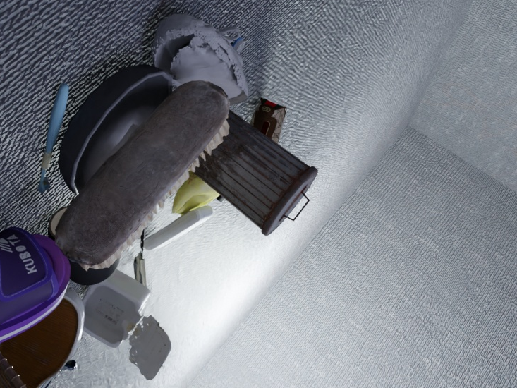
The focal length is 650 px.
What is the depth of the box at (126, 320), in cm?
106.4
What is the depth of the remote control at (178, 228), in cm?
116.9
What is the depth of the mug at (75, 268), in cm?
86.2
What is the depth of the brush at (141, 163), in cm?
76.1
